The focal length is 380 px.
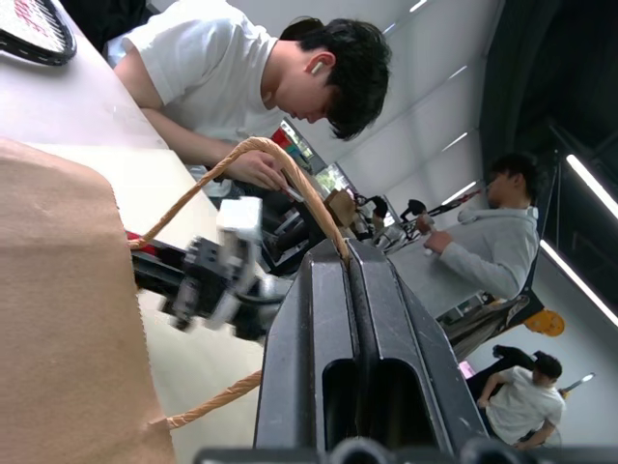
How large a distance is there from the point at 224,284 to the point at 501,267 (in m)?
1.265

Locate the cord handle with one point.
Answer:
(297,176)

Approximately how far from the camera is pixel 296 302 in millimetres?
71

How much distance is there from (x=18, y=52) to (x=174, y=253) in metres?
0.345

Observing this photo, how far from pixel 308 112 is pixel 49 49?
1.579 feet

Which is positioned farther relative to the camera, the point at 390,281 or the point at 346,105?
the point at 346,105

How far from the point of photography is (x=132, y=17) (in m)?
0.837

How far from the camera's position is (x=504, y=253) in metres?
1.316

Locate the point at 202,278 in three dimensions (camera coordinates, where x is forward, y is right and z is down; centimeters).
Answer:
(24.7, -6.8, 2.9)

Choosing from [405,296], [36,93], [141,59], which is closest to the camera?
[405,296]

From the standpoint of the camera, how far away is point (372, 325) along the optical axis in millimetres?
65

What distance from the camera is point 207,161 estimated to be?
2.792 ft

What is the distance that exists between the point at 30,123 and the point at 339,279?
43.8cm

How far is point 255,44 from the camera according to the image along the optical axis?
2.652ft

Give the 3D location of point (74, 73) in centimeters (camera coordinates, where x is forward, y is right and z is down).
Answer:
(53.4, -32.9, -22.7)

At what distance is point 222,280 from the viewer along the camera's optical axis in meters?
0.249

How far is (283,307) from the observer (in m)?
0.070

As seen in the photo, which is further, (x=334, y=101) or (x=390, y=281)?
(x=334, y=101)
